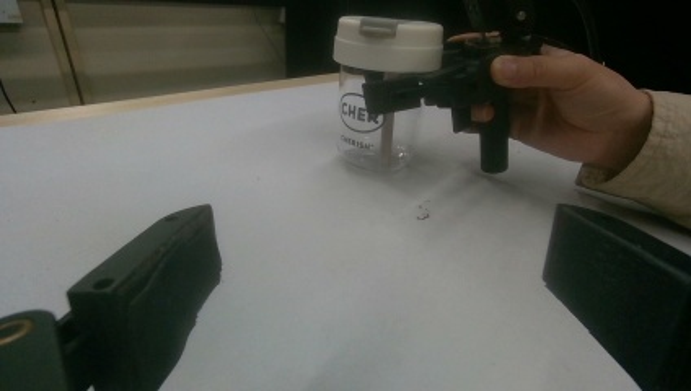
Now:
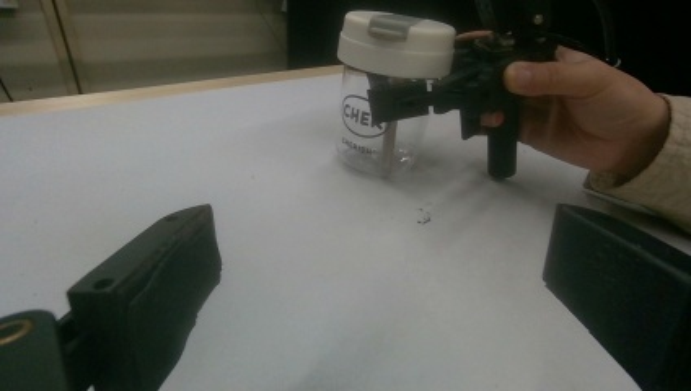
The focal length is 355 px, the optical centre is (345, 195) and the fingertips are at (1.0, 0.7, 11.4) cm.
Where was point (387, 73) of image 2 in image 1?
[379, 68]
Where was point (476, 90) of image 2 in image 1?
[464, 81]
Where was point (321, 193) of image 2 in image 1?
[323, 190]
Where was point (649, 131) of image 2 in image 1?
[633, 124]
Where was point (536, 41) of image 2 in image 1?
[522, 39]
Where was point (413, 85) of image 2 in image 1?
[404, 78]
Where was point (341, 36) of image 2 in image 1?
[336, 39]
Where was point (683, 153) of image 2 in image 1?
[666, 145]
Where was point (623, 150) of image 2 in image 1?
[608, 142]
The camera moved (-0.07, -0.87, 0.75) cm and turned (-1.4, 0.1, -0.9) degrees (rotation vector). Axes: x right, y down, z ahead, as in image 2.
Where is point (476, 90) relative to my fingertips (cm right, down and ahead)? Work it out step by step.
In image 1: (464, 81)
Lens distortion: small, but the shift is too small to rely on once the turn is undone
Depth: about 22.1 cm
Right of the camera = (x - centre x) * depth / focal length = (476 - 345) * 22.1 / 355 = 8.2 cm
Down from the camera = (y - centre y) * depth / focal length = (90 - 195) * 22.1 / 355 = -6.5 cm
From the fingertips = (right, down, depth) - fingertips = (8.2, -6.5, 22.1) - (1.0, 0.7, 11.4) = (7.2, -7.2, 10.7) cm
Between the fingers? no
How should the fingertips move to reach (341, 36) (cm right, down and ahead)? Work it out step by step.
In image 1: (336, 39)
Lens distortion: small
Corrected for the turn = (336, 39) rotated by (1.4, -0.1, 0.9) degrees = (338, 28)
Shift in y = 28 - 36 = -8 px, too small to triangulate
Depth: about 24.4 cm
Right of the camera = (x - centre x) * depth / focal length = (341 - 345) * 24.4 / 355 = -0.3 cm
Down from the camera = (y - centre y) * depth / focal length = (36 - 195) * 24.4 / 355 = -10.9 cm
From the fingertips = (right, down, depth) - fingertips = (-0.3, -10.9, 24.4) - (1.0, 0.7, 11.4) = (-1.3, -11.6, 13.0) cm
Between the fingers? no
